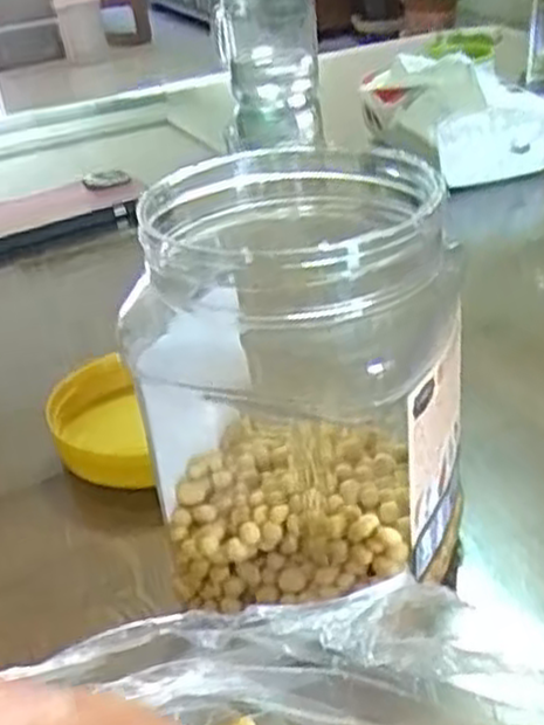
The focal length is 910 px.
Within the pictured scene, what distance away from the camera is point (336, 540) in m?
0.285

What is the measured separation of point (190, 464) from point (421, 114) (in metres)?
0.451

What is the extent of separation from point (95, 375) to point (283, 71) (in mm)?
549

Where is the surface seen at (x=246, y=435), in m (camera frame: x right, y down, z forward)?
(-0.010, 0.027, 0.338)

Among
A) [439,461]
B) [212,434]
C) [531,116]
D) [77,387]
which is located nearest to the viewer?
[439,461]

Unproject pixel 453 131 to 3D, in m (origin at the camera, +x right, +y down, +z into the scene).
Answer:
(0.122, -0.155, 0.624)

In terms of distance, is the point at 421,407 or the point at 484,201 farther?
the point at 484,201

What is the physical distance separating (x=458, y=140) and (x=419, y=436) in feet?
1.342

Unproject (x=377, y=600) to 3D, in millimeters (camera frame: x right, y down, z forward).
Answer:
(29, 65, 242)

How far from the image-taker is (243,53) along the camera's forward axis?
919 mm

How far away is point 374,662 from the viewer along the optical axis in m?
0.229

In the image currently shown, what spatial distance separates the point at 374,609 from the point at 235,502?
0.079 meters

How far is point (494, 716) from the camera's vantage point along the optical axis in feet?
0.735

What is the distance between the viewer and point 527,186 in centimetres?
65.9

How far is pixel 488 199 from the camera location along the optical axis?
0.654 metres

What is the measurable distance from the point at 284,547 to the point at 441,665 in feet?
0.264

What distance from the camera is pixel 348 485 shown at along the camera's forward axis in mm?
296

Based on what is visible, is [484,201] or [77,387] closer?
[77,387]

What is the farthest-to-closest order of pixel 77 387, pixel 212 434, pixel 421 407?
pixel 77 387
pixel 212 434
pixel 421 407

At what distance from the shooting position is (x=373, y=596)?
0.797ft

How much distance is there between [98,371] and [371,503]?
0.641ft

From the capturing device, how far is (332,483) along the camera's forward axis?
0.296 metres

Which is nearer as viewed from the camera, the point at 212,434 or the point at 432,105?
the point at 212,434
